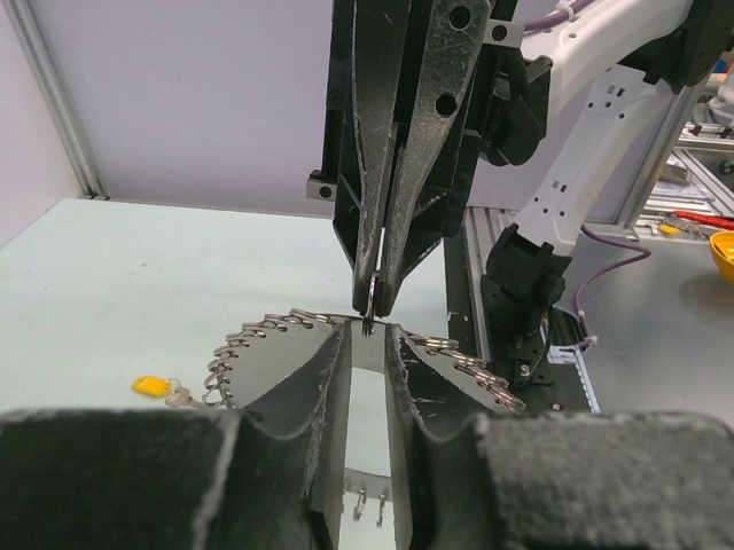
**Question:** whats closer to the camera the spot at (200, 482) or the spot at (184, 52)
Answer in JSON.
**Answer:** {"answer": "spot at (200, 482)"}

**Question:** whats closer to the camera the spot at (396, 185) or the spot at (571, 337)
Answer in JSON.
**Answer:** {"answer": "spot at (396, 185)"}

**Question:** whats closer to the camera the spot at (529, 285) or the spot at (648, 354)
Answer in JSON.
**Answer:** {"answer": "spot at (529, 285)"}

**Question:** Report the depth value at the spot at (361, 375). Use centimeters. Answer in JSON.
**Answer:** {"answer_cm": 54.4}

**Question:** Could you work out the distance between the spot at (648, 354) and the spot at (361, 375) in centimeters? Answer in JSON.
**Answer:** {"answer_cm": 38.2}

